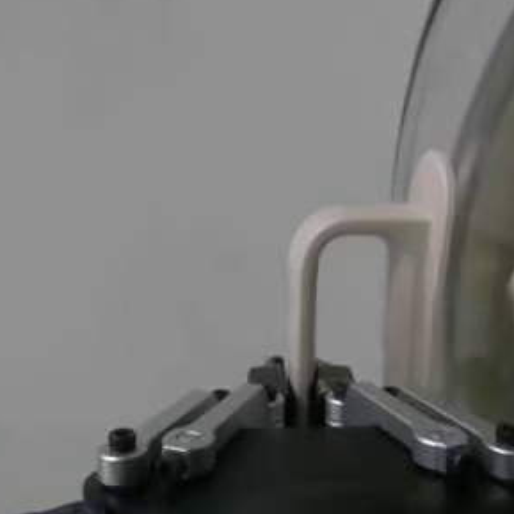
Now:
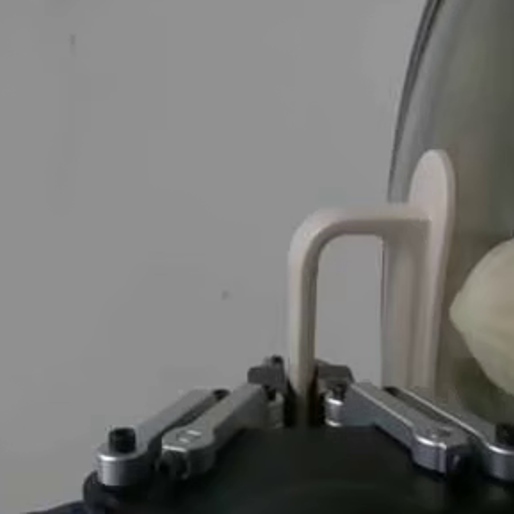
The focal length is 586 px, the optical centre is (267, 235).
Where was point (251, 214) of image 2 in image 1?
[273, 179]
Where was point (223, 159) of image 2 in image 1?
[253, 120]
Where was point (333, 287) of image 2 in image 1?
[343, 262]
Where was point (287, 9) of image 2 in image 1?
out of view
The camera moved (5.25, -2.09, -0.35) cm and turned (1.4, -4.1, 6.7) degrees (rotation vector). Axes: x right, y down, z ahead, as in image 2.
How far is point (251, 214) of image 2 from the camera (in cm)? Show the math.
Same point in image 1: (273, 179)
Lens distortion: small
With the camera's turn undone = (273, 179) rotated by (-1.4, 4.1, -6.7) degrees = (309, 190)
Disparity in x = 309 − 251 = 58 px
Pixels from centre = 309 − 267 = 42 px
Depth = (focal length × move right − pixels from centre × move ahead) / disparity = (586 × 5.25 − 42 × (-0.35)) / 58 = (3076.5 − (-14.7)) / 58 = 3091.2 / 58 = 53.3 cm
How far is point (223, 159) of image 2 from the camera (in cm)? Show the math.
Same point in image 1: (253, 120)
Lens distortion: small
With the camera's turn undone = (253, 120) rotated by (-1.4, 4.1, -6.7) degrees = (282, 135)
Disparity in x = 282 − 223 = 59 px
Pixels from centre = 282 − 267 = 15 px
Depth = (focal length × move right − pixels from centre × move ahead) / disparity = (586 × 5.25 − 15 × (-0.35)) / 59 = (3076.5 − (-5.25)) / 59 = 3081.75 / 59 = 52.2 cm
